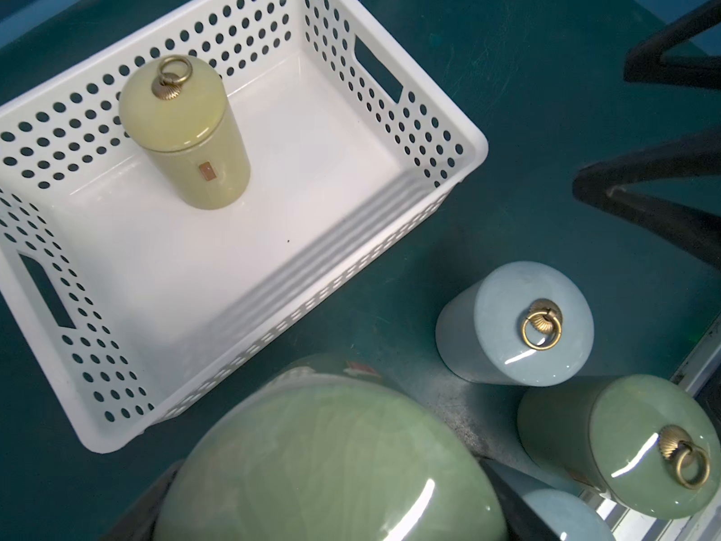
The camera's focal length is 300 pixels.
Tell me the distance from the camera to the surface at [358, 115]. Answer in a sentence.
The surface at [358, 115] sits about 340 millimetres away.
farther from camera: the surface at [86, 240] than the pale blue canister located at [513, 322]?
yes
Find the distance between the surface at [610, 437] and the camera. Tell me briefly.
Close to 193 millimetres.
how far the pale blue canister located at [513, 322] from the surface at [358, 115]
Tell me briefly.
Somewhere around 253 millimetres.
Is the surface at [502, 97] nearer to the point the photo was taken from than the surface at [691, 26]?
no
